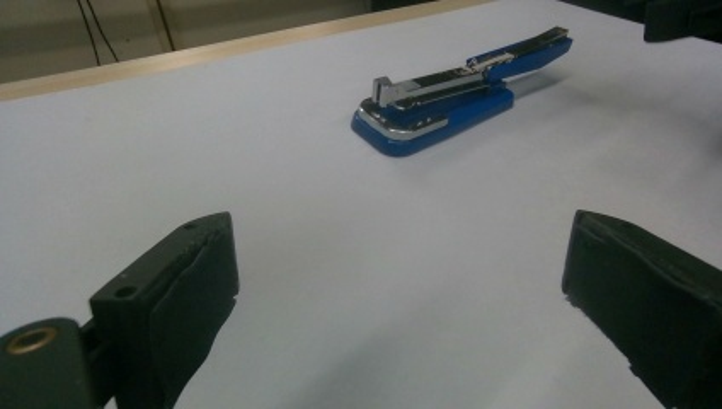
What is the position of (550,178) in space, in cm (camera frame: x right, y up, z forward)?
(12.2, 1.7, 23.7)

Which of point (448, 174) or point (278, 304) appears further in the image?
point (448, 174)

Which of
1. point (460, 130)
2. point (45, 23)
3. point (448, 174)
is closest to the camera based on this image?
point (448, 174)

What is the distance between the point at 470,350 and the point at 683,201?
0.18 m

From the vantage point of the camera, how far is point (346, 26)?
49.4 cm

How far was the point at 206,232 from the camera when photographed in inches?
3.21

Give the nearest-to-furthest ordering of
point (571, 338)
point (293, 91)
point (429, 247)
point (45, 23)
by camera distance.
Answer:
point (571, 338)
point (429, 247)
point (293, 91)
point (45, 23)

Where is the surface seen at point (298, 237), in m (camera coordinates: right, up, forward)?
(-0.033, -0.017, 0.193)

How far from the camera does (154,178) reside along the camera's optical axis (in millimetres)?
223

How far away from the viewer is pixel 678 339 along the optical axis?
6.5 cm

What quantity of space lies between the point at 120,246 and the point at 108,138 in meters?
0.11

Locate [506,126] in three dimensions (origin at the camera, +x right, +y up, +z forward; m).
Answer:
(0.110, 0.059, 0.280)

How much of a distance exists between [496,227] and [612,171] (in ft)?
0.35

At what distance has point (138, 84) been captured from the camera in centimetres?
30.7

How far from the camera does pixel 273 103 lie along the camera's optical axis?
293 mm

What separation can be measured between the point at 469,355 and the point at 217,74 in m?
0.30

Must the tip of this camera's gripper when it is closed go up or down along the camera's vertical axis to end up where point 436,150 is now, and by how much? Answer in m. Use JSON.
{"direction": "up", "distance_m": 0.044}

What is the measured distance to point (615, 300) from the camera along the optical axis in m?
0.08

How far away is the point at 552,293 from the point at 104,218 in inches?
9.16

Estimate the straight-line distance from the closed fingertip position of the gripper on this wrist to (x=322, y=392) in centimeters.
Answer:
7.3

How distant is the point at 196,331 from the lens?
0.07 metres

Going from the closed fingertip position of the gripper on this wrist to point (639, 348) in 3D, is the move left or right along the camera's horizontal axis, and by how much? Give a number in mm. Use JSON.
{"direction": "right", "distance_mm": 46}

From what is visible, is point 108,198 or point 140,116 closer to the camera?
point 108,198

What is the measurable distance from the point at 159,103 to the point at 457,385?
285 mm

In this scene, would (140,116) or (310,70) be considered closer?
(140,116)

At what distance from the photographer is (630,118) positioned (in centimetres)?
29.7

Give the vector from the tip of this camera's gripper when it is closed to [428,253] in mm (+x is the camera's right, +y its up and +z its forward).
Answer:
(25, -17, 75)
